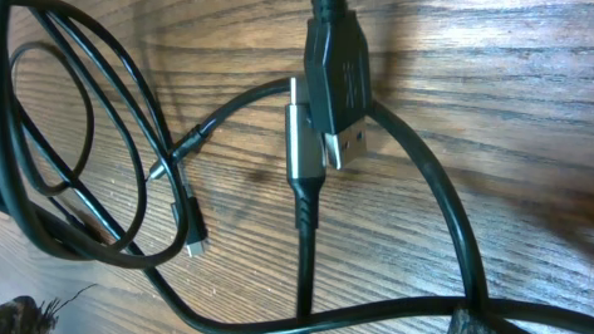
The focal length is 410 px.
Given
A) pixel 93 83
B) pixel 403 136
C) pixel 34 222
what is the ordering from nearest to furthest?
1. pixel 34 222
2. pixel 403 136
3. pixel 93 83

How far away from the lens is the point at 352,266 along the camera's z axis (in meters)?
0.157

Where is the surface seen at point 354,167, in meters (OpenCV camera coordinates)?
(0.019, 0.000, 0.144)

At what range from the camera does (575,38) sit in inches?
3.95

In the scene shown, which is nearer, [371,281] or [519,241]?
[519,241]

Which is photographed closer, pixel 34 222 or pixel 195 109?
pixel 34 222

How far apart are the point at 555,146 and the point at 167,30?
15.3 cm

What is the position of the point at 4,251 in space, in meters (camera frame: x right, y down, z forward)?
(-0.364, 0.106, 0.466)

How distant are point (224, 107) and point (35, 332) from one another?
11.1 centimetres

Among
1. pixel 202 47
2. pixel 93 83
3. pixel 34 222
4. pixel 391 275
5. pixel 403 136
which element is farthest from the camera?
pixel 93 83

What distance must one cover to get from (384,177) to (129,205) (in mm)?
171

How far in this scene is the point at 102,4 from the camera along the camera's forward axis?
20.3cm

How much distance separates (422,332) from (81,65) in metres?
0.221

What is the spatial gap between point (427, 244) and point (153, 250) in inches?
6.68

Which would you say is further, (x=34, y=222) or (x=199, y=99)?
(x=199, y=99)

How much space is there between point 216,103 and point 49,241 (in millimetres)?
105

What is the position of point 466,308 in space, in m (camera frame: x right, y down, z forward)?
(0.037, 0.031, 0.094)

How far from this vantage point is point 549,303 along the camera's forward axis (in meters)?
0.121

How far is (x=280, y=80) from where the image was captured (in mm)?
150

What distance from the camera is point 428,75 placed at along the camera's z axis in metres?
0.121

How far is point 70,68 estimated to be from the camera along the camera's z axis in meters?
0.239

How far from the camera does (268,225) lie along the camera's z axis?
0.177 metres

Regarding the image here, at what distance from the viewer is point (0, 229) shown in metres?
0.451
